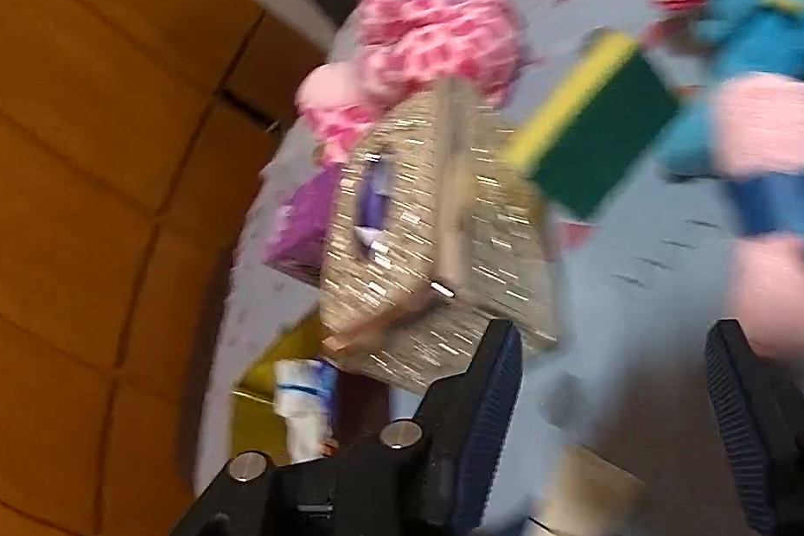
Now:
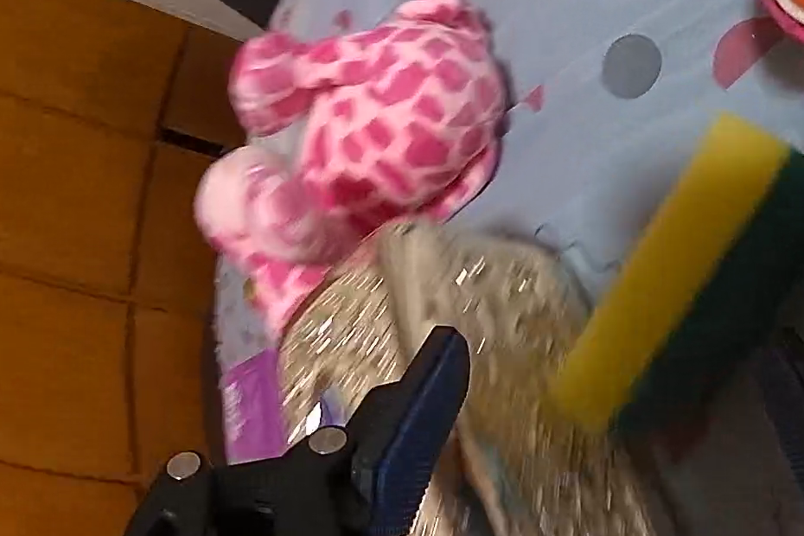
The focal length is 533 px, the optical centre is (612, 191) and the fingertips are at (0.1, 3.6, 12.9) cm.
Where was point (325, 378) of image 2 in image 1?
[386, 147]
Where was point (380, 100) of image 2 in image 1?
[450, 33]
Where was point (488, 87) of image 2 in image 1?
[515, 44]
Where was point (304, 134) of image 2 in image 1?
[396, 49]
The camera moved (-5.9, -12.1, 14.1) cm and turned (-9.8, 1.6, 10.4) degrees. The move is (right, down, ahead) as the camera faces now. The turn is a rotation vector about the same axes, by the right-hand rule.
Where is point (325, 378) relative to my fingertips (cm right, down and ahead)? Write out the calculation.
Same point in image 1: (386, 147)
Lens distortion: too large to triangulate
Depth ≈ 16.1 cm
Right of the camera ≈ -10.2 cm
Down from the camera ≈ 6.6 cm
From the fingertips = (right, down, depth) - fingertips = (-10.2, 6.6, 16.1) - (0.1, 3.6, 12.9) = (-10.3, 3.0, 3.2) cm
Would the fingertips close on that exact spot? no
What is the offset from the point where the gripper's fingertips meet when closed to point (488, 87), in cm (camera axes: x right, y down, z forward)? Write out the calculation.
Same point in image 1: (515, 44)
Lens distortion: small
Corrected for the turn = (515, 44) rotated by (9.8, -1.6, -10.4) degrees = (458, -37)
Shift in y = -37 - 87 = -124 px
Pixels from centre = -37 - 191 = -228 px
Depth = (focal length * move down - pixels from centre * move ahead) / shift = (533 * (-12.1) - (-228) * 14.1) / (-124) = (-6449.3 - (-3214.8)) / (-124) = -3234.5 / (-124) = 26.1 cm
Right of the camera ≈ -6.3 cm
Down from the camera ≈ -5.3 cm
From the fingertips = (right, down, depth) - fingertips = (-6.3, -5.3, 26.1) - (0.1, 3.6, 12.9) = (-6.4, -8.9, 13.2) cm
Would the fingertips close on that exact spot? no
